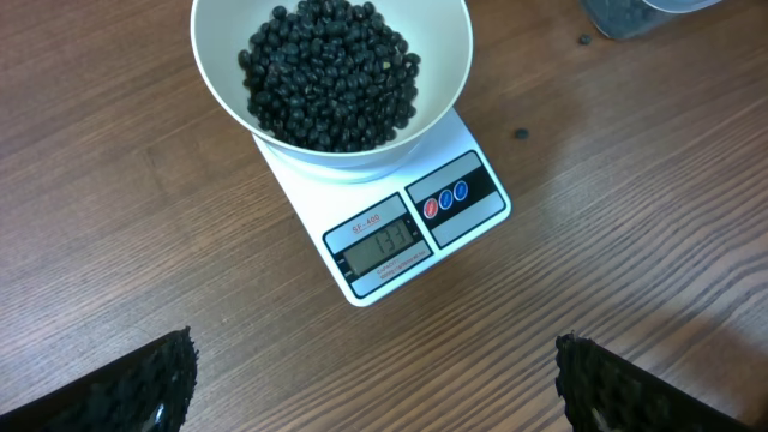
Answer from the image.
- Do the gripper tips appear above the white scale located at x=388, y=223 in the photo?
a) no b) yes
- a) no
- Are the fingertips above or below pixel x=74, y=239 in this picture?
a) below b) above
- a) below
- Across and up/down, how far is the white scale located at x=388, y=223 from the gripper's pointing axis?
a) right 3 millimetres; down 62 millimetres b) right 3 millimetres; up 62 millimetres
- a) right 3 millimetres; down 62 millimetres
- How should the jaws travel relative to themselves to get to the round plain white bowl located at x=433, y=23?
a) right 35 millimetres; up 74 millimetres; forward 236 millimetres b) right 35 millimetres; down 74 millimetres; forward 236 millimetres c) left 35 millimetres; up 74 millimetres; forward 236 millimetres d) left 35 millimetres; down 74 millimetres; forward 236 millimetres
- a) right 35 millimetres; up 74 millimetres; forward 236 millimetres
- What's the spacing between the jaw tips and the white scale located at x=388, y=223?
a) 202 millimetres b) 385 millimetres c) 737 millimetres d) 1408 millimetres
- a) 202 millimetres
